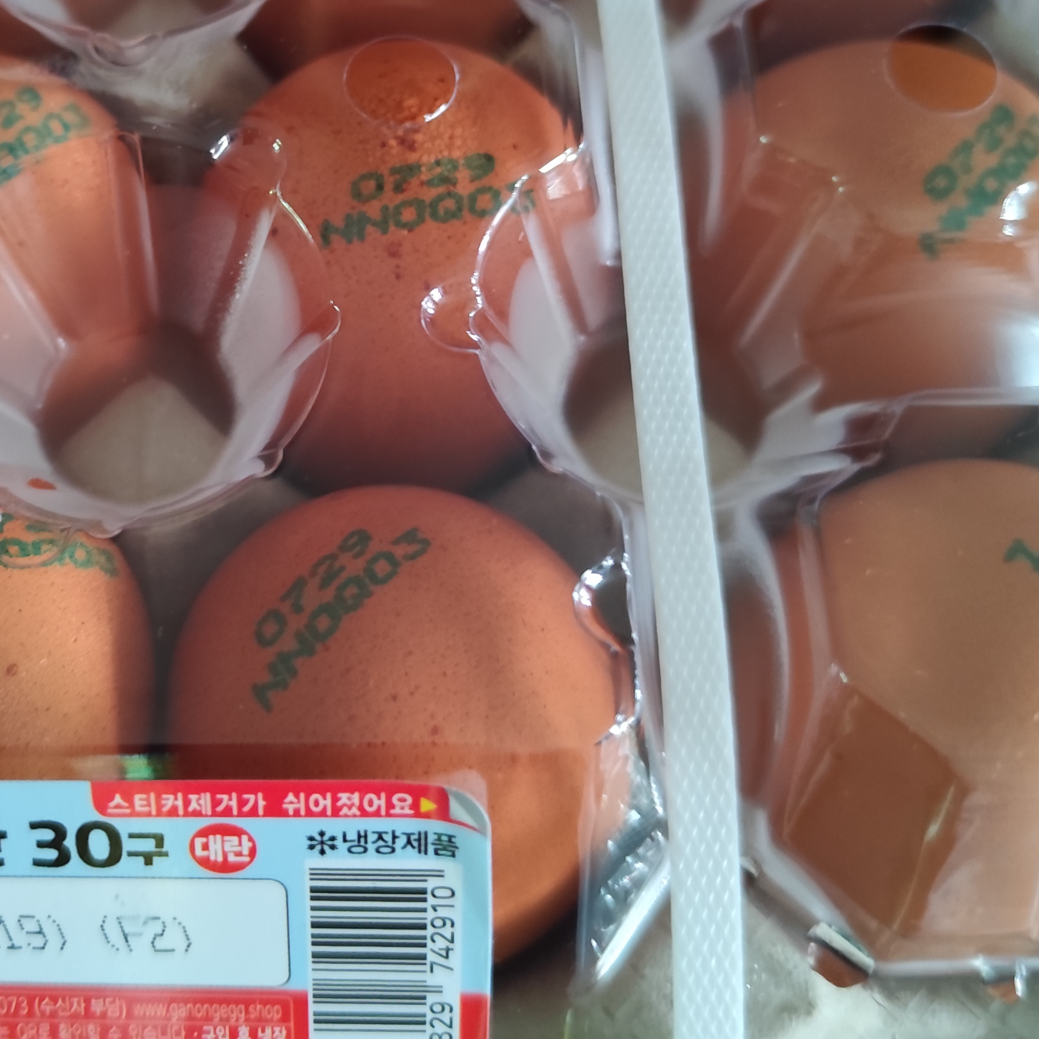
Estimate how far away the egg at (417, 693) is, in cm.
16.1
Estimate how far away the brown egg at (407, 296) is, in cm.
17.8
